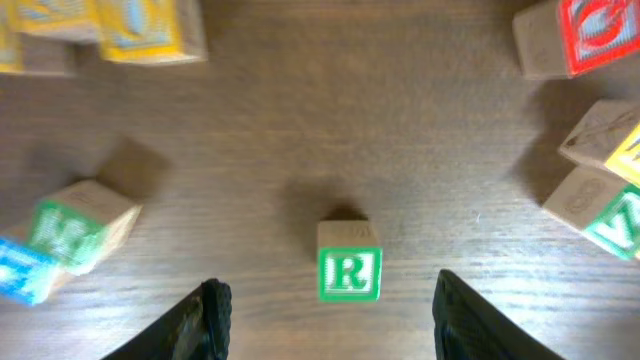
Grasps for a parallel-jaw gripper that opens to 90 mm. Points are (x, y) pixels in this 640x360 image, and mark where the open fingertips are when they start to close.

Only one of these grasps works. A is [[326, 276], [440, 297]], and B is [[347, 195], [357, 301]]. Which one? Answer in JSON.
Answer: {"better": "B", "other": "finger_hits_object"}

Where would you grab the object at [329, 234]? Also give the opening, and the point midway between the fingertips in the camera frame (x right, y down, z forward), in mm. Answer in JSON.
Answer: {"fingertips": [[298, 251], [393, 251]], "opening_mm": 53, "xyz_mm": [14, 39, 180]}

